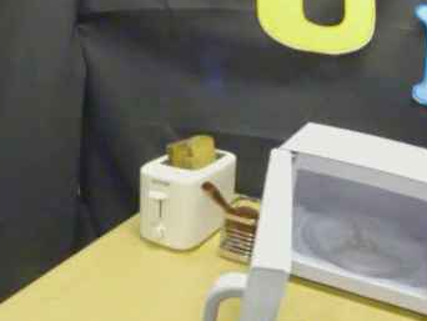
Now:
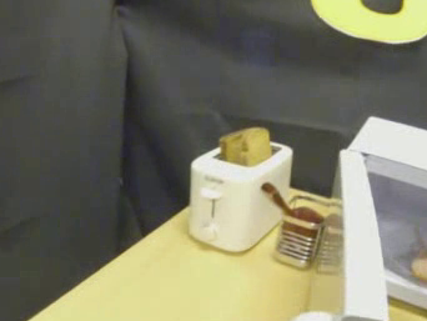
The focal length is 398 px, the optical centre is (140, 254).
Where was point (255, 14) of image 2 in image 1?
[205, 30]
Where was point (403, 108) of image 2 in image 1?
[342, 114]
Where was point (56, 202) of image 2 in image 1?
[17, 209]
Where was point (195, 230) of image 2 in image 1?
[144, 230]
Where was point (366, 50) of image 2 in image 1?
[308, 61]
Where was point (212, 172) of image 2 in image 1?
[159, 175]
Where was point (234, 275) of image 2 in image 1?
[181, 271]
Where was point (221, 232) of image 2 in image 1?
[168, 232]
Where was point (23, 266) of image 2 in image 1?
out of view
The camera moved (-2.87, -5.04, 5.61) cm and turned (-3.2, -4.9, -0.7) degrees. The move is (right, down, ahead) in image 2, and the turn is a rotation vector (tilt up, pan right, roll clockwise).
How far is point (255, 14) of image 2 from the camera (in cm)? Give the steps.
Same point in image 1: (205, 30)
Lens distortion: too large to triangulate
Estimated depth ~ 81.5 cm
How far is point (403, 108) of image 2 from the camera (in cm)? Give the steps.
Same point in image 1: (342, 114)
Lens distortion: too large to triangulate
Estimated depth ~ 77.8 cm
